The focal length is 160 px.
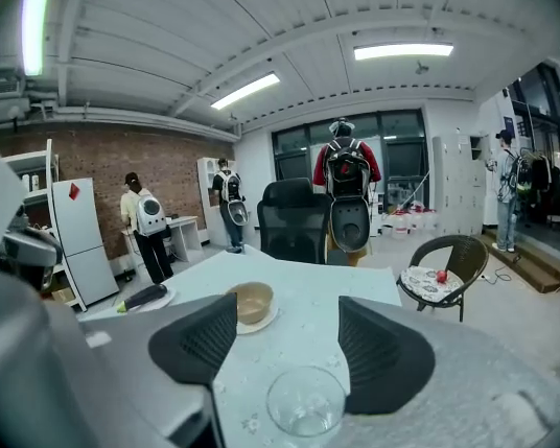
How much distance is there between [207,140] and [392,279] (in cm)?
423.0

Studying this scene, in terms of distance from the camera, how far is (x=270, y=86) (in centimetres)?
221.1

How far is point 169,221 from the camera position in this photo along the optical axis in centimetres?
241.4

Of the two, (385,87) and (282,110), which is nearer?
(385,87)

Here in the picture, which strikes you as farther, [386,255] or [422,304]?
[386,255]

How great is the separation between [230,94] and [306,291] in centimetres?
265.3

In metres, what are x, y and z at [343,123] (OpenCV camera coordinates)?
(0.543, -0.870, 1.165)

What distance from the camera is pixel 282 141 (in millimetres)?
3816

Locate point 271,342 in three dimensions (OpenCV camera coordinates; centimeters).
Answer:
(-1.8, 22.2, 25.8)

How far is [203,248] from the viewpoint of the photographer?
324.3 cm

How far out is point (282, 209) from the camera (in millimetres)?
1032

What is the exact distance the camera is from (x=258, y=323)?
302 mm

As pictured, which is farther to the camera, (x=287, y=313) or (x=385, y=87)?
(x=385, y=87)

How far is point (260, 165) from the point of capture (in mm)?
3840

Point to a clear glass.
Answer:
[305, 402]

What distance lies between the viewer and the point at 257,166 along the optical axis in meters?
3.886

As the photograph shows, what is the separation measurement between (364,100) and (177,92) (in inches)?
134.53

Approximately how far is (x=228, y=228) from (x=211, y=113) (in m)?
2.514
